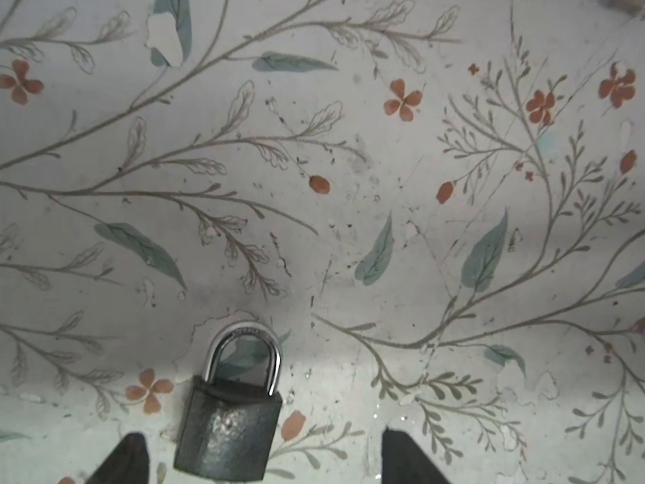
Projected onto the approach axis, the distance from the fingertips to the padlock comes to 27 millimetres.
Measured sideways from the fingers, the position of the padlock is 13 millimetres to the left.
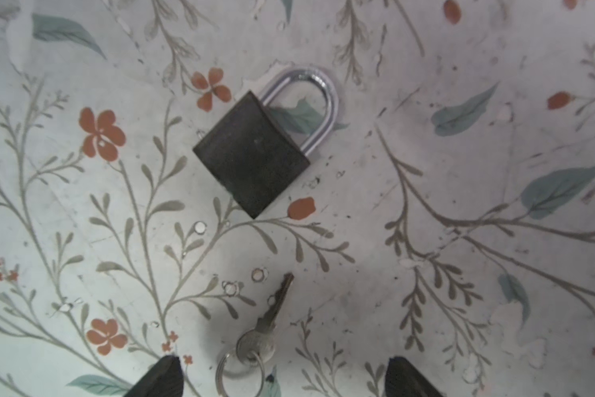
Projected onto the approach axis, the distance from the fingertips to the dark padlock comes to 29 millimetres.
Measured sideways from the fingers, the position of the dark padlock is 9 millimetres to the left.
